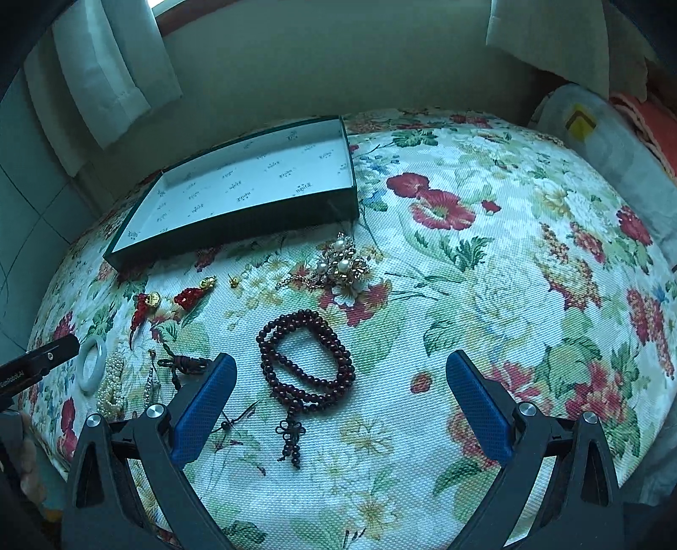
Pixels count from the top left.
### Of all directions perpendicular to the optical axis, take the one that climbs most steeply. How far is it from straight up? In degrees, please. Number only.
52

